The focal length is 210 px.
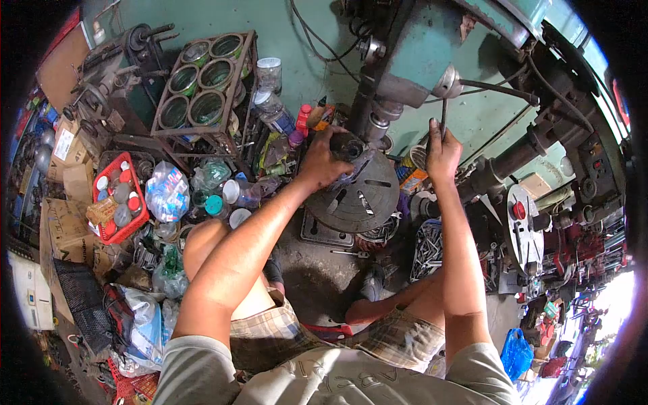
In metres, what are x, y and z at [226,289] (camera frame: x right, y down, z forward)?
(-0.134, 0.112, 0.250)

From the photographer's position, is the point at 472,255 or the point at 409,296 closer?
the point at 472,255

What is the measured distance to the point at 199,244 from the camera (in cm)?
30.1

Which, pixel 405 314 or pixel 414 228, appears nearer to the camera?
pixel 405 314

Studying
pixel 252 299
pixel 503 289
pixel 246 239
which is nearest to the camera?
pixel 246 239

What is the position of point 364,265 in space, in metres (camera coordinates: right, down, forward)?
(0.182, 0.250, 0.884)

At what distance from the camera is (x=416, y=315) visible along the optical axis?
0.43 metres

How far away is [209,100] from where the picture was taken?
1.794 feet

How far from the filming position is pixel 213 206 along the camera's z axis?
64.6 centimetres

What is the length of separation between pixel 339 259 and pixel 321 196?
1.443ft

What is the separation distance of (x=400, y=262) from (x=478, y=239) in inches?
18.55

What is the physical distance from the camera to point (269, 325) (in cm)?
36.4

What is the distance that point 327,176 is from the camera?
39.1 centimetres

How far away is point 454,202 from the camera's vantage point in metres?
0.34

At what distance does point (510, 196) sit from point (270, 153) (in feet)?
3.08

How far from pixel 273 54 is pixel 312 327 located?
1114 millimetres

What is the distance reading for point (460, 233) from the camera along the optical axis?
32.4 cm

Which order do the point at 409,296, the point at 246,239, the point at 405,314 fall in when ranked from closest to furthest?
1. the point at 246,239
2. the point at 405,314
3. the point at 409,296

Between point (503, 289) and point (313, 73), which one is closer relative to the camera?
point (313, 73)

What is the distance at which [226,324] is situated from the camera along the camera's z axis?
0.23m

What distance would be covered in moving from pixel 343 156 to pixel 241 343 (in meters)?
0.44

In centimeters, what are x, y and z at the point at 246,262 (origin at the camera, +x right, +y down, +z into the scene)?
(-11.2, 7.7, 28.1)

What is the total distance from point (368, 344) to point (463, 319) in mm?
258
